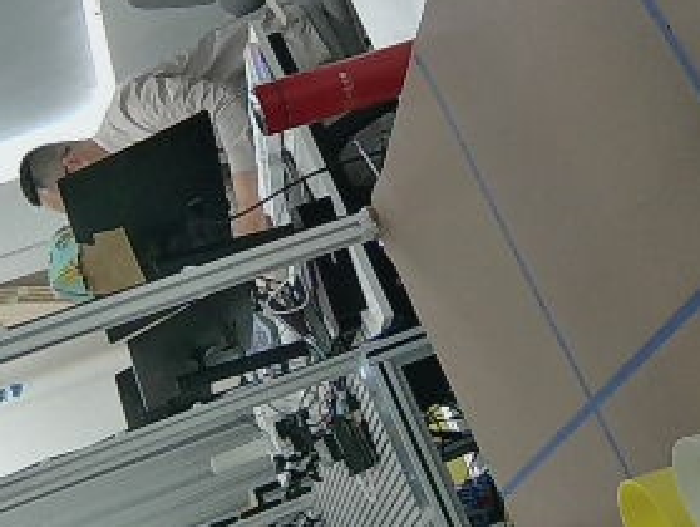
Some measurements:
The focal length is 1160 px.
Weighing point 500,8 against point 181,174 for camera distance, the nearer is point 500,8.
In camera coordinates, point 104,227 has a depth of 2.25m.
Seen from the camera, of point 595,247 and point 375,440 the further one is point 375,440.
Point 186,124 and point 181,174 sit about 0.11m from each other.
Relative to the camera, point 131,184 sits at a depth of 2.23m.
The distance between the lens and point 186,124 is 2.22m.
In the real scene, point 595,247 and point 375,440 are separated by 1.33m, point to point.
